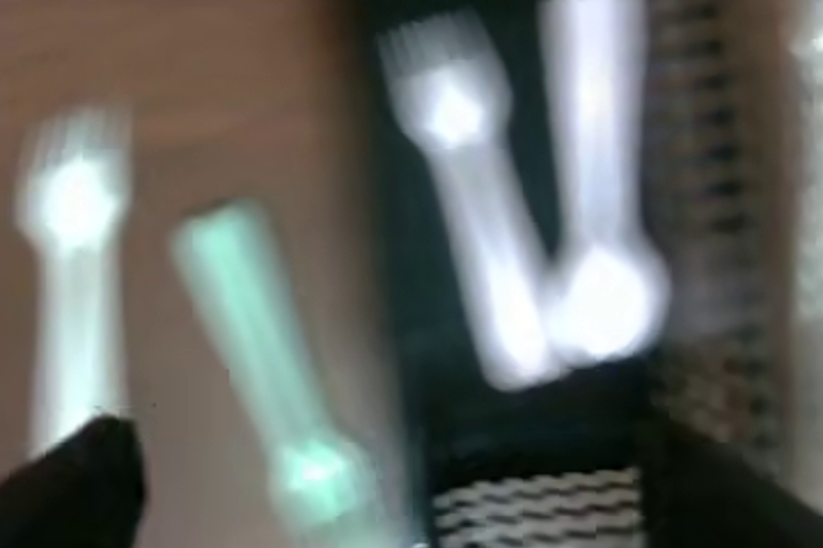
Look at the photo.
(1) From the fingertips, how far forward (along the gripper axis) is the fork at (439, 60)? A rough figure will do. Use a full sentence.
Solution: The axial distance from the jaws to the fork at (439, 60) is 24 cm.
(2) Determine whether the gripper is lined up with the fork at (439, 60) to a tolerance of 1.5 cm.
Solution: no
